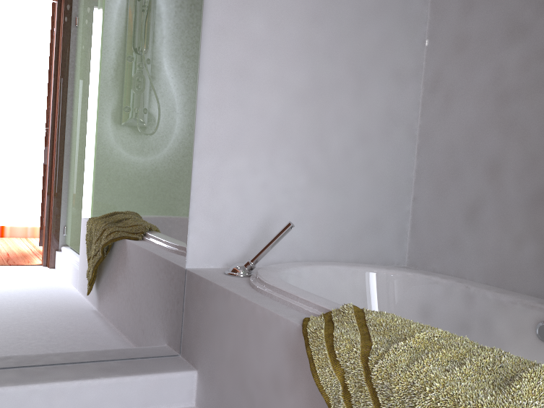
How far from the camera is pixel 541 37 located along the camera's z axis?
230cm

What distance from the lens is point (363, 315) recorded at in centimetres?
157

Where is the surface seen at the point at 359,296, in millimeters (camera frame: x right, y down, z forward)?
(338, 358, 2501)

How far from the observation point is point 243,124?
241cm

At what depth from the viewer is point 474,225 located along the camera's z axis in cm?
253

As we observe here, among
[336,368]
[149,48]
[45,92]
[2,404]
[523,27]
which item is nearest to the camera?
[336,368]

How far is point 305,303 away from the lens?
71.2 inches

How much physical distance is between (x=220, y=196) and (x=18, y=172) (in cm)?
73

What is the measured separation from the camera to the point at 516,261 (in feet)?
7.71

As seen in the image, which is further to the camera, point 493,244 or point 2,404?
point 493,244

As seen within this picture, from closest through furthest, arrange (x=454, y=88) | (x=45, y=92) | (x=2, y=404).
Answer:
1. (x=2, y=404)
2. (x=45, y=92)
3. (x=454, y=88)

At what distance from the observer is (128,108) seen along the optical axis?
2.17 metres

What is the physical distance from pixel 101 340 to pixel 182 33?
1.11 m

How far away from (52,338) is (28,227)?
0.38 meters

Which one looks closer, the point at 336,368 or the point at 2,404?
the point at 336,368

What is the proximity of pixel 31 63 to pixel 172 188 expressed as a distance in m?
0.63

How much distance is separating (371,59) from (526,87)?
0.62 meters

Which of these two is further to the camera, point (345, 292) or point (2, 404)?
point (345, 292)

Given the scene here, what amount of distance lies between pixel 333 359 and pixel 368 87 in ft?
4.94

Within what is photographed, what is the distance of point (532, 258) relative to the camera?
2295 millimetres

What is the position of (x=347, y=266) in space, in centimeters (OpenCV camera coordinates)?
(30, 24, 252)

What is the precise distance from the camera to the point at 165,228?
2276mm

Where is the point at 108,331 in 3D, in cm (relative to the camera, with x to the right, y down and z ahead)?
(-57, 44, 221)
